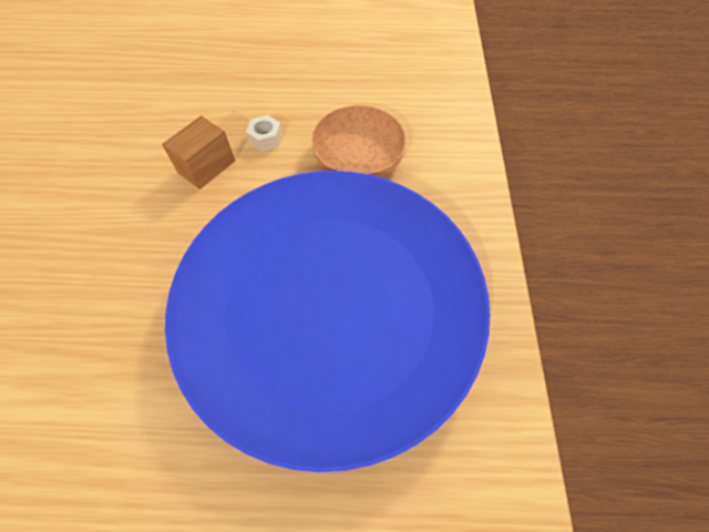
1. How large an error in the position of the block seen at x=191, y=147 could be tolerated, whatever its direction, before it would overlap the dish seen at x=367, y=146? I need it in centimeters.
8 cm
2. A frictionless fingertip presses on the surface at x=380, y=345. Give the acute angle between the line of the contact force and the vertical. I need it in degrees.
0 degrees
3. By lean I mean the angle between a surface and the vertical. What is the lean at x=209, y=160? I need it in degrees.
0 degrees
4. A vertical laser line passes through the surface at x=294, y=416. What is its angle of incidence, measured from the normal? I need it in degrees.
27 degrees
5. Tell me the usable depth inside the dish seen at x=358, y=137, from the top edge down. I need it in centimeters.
2 cm
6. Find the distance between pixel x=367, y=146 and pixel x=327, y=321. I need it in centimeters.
20 cm
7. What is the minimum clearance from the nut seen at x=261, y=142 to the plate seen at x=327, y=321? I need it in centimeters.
7 cm
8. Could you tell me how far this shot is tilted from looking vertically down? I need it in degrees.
29 degrees
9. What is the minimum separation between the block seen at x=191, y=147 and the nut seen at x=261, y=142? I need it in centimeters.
3 cm
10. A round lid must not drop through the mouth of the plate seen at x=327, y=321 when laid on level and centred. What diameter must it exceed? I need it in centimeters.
25 cm
